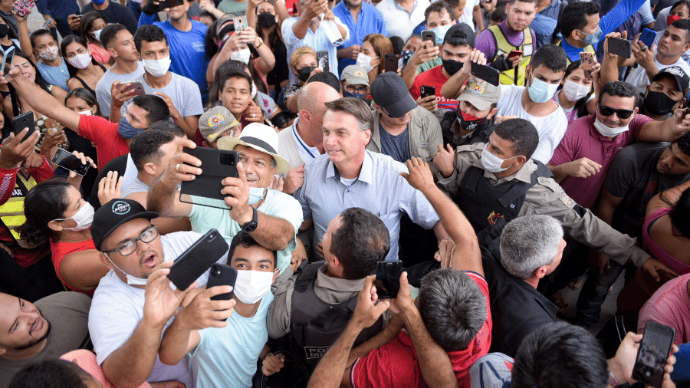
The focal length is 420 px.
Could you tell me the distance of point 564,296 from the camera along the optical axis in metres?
4.10

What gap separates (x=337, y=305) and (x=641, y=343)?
1337mm

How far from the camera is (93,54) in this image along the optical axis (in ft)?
18.5

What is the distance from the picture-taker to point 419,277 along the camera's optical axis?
277 cm

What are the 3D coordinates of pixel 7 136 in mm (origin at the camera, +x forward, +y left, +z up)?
(4512, 3613, 619)

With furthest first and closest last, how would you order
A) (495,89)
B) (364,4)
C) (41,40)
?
(364,4), (41,40), (495,89)

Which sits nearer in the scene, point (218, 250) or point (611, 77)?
point (218, 250)

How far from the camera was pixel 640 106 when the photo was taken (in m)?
4.29

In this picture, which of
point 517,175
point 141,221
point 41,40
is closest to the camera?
point 141,221

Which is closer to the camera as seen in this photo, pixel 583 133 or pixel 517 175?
pixel 517 175

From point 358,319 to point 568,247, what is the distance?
243 centimetres

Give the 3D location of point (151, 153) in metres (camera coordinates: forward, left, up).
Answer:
(2.84, 1.30, 0.27)

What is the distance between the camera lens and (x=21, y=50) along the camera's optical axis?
229 inches

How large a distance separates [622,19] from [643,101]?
2.40 metres

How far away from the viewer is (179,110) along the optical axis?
4.40 metres

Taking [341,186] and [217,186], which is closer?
[217,186]

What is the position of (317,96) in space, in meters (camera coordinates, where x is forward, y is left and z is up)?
(3.38, 0.22, 0.78)

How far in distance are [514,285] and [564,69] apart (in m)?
2.46

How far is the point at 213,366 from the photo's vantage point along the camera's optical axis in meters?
2.08

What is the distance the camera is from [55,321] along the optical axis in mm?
2158

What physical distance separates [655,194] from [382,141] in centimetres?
219

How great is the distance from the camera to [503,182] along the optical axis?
9.96 feet

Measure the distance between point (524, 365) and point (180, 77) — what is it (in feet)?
13.7
